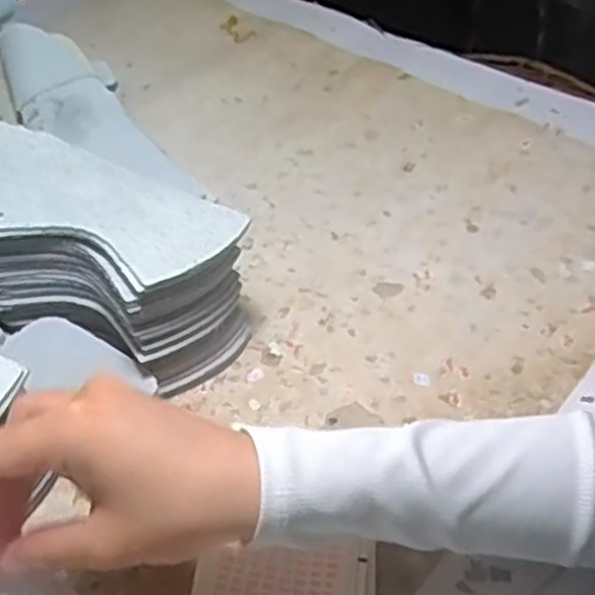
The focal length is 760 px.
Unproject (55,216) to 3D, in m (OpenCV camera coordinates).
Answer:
(-0.135, -0.045, 0.422)

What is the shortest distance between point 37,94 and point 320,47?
243 mm

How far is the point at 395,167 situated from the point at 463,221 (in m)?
0.076

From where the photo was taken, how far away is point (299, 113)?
0.621 m

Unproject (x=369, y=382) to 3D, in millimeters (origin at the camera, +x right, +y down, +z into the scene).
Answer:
(41, 50, 441)

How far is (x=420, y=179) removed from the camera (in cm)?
55.9

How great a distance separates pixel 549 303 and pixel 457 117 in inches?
8.08

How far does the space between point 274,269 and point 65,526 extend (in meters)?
0.262

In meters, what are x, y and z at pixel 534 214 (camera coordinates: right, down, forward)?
(0.158, -0.054, 0.527)

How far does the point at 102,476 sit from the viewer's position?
264 millimetres

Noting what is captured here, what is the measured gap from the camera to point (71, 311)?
455 mm

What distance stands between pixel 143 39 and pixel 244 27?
0.092 m

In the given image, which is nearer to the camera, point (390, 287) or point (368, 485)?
point (368, 485)

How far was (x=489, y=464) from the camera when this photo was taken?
301 mm

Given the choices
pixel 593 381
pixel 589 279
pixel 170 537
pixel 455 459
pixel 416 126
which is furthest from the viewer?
pixel 416 126

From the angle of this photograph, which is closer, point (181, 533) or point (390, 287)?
point (181, 533)

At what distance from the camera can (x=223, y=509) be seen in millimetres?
270

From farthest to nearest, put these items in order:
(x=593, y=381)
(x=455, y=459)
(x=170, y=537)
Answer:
1. (x=593, y=381)
2. (x=455, y=459)
3. (x=170, y=537)

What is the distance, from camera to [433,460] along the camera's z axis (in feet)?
0.973

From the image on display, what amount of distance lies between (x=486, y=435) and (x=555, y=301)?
187 mm

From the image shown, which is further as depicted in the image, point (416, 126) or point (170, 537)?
point (416, 126)

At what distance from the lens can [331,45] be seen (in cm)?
68.7

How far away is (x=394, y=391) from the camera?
435mm
